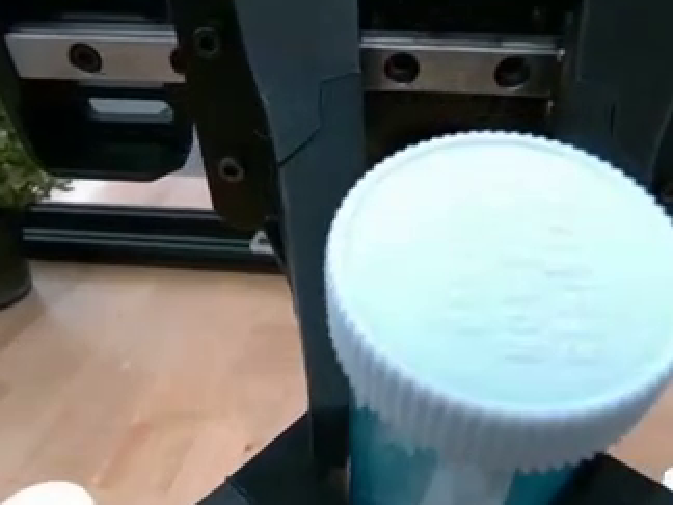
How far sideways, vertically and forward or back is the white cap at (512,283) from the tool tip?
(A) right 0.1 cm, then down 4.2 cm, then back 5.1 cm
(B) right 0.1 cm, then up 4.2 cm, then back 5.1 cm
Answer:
(B)
